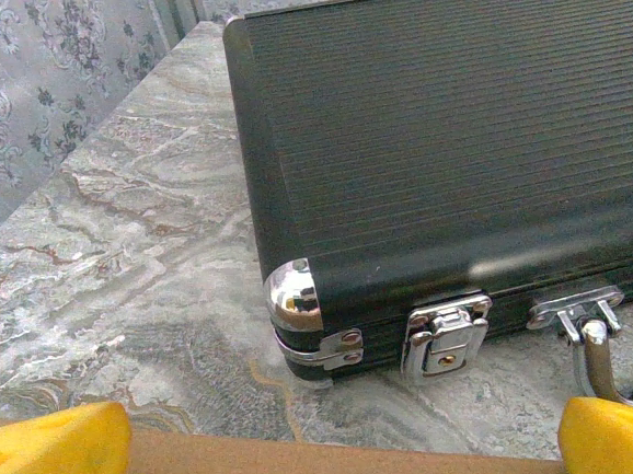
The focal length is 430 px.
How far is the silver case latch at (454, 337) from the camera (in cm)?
13.7
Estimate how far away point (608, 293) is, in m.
0.14
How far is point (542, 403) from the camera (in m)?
0.16
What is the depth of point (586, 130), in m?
0.15
